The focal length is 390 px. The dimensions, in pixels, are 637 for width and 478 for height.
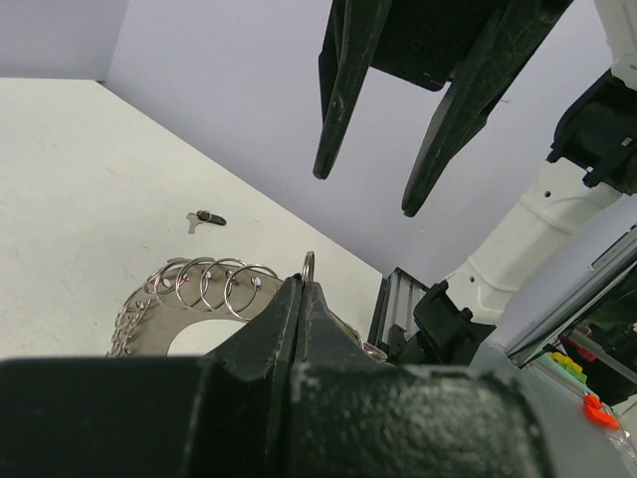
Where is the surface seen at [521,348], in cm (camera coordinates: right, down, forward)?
(40.4, 20.6, 76.6)

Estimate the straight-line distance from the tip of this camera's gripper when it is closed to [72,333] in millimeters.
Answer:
296

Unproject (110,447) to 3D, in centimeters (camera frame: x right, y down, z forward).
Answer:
(-1.6, 1.6, 3.0)

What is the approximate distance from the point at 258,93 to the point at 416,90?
11.75 inches

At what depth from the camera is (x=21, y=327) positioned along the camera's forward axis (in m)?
0.326

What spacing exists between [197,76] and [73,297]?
1.825 ft

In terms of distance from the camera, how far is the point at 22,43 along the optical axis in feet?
2.040

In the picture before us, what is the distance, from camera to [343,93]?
0.135m

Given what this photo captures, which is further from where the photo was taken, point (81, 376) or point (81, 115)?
point (81, 115)

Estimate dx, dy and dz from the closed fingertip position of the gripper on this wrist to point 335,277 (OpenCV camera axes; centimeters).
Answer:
(3.8, 4.0, 51.9)

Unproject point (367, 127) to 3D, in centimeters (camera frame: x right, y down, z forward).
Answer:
(9.6, -21.5, 72.9)

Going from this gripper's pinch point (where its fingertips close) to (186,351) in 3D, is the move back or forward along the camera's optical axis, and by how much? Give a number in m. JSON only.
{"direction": "forward", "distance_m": 0.244}

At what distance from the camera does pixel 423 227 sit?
0.769m

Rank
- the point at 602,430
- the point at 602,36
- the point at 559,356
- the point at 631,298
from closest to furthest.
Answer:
the point at 602,36 < the point at 602,430 < the point at 559,356 < the point at 631,298

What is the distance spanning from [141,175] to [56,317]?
0.306 meters

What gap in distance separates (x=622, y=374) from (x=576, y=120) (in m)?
1.152

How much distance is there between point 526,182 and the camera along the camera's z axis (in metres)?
0.693

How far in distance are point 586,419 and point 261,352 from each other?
2.984 ft

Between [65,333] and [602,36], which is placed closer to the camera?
[65,333]

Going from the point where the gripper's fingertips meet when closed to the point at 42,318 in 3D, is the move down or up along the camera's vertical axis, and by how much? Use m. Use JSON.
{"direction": "down", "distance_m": 0.049}

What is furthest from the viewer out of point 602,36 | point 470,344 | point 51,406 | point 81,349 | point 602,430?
point 602,430

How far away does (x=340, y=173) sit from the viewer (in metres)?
0.772

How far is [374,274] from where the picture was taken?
756 millimetres

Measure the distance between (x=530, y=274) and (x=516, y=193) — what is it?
0.330m

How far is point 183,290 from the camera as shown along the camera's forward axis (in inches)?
6.85

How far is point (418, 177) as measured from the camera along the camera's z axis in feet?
0.465

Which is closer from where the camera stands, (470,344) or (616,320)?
(470,344)
